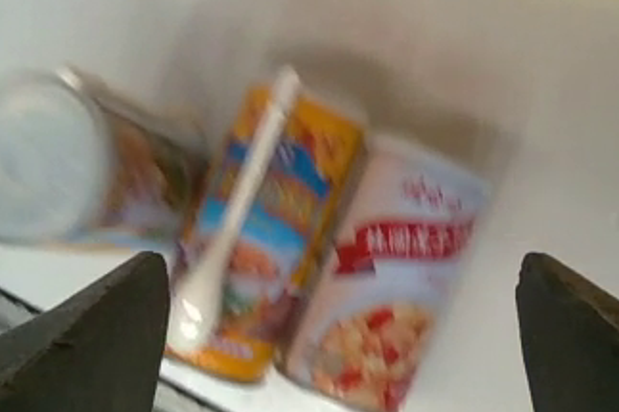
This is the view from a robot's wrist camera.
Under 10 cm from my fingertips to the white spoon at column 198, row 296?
nope
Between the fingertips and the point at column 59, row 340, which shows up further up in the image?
the fingertips
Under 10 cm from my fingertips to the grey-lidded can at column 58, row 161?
nope
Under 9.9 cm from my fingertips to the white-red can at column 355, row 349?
nope
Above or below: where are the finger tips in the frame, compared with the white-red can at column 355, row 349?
above
